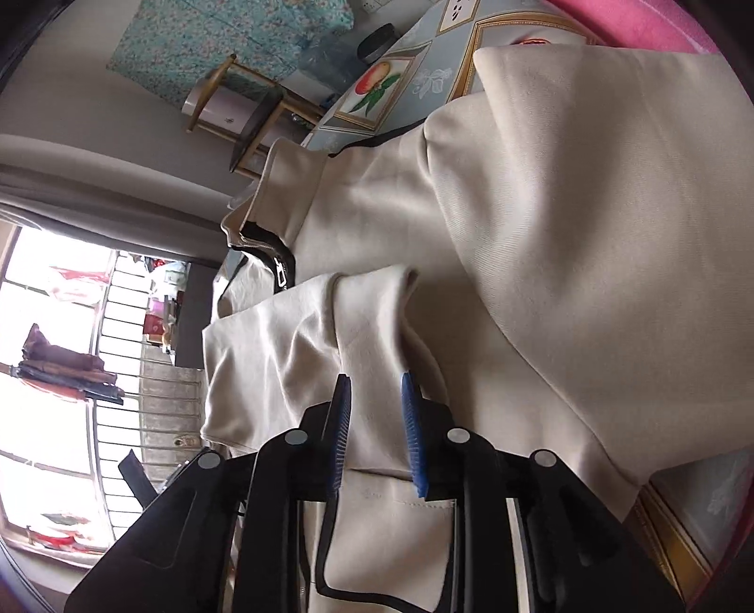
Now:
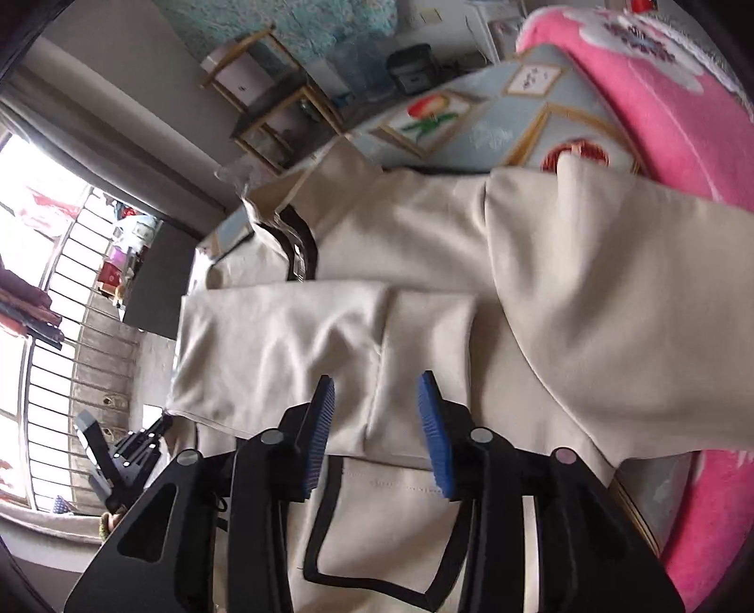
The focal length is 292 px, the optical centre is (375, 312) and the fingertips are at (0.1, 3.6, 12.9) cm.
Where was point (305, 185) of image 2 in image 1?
[258, 197]
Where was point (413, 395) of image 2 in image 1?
[396, 396]
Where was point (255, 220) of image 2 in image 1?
[230, 245]
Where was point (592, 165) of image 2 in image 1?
[516, 49]
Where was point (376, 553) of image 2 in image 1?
[370, 571]
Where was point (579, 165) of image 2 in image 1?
[498, 53]
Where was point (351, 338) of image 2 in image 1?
[314, 342]
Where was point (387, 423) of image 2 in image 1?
[362, 429]
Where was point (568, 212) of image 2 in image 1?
[503, 116]
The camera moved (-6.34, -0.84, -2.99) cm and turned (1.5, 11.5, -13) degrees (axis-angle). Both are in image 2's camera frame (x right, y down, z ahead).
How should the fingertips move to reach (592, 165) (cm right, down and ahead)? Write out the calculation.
Match in image 1: (516, 49)
Lens distortion: too large to triangulate
Estimated depth ≈ 12.4 cm
Right of the camera ≈ 13.3 cm
Down from the camera ≈ -9.0 cm
Offset = (right, down, depth) - fingertips = (13.3, -9.0, 12.4) - (0.1, 3.6, 12.9) = (13.2, -12.6, -0.5) cm
Would the fingertips close on that exact spot? no
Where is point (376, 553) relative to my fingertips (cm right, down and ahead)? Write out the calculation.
Match in image 1: (370, 571)
Lens distortion: too large to triangulate
Estimated depth ≈ 15.0 cm
Right of the camera ≈ 0.1 cm
Down from the camera ≈ 16.7 cm
Offset = (right, down, depth) - fingertips = (0.1, 16.7, 15.0) - (0.1, 3.6, 12.9) = (0.0, 13.1, 2.1) cm
Would the fingertips close on that exact spot? no
